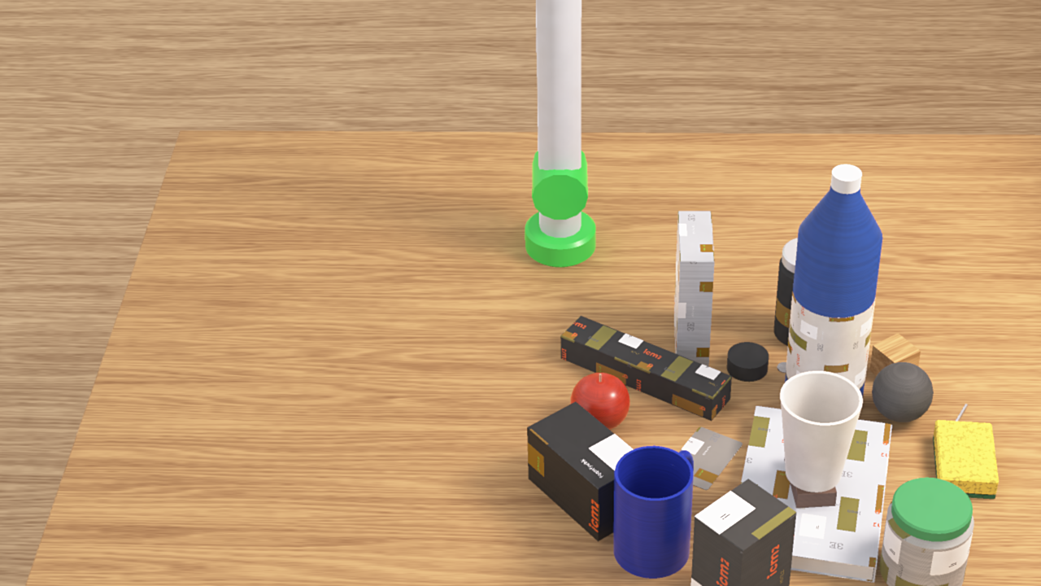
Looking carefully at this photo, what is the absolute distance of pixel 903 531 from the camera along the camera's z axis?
180.0cm

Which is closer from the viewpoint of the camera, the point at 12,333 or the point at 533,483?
the point at 533,483

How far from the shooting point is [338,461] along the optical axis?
2.02 meters

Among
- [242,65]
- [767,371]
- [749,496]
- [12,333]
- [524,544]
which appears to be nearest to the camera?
[749,496]

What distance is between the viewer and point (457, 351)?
2161 mm

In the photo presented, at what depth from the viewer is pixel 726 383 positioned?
2.06 meters

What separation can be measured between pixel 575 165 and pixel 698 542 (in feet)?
1.96

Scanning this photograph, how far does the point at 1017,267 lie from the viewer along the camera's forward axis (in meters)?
2.26

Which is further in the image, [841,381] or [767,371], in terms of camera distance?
[767,371]

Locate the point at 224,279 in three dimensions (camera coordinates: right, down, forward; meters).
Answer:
(-0.367, -0.017, 2.278)

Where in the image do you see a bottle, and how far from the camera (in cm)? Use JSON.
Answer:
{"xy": [835, 283], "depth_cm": 192.1}

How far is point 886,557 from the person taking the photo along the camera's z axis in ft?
6.03

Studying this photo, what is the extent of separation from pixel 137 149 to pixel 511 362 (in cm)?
192.4

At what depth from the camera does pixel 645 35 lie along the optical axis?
164.30 inches

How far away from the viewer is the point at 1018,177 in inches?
94.96

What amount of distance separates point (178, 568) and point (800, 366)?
0.70 m

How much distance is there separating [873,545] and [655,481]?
22.9 cm

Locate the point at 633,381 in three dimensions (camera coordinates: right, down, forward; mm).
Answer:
(129, 100, 2093)

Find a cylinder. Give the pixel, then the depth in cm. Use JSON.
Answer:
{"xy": [747, 361], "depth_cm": 210.3}
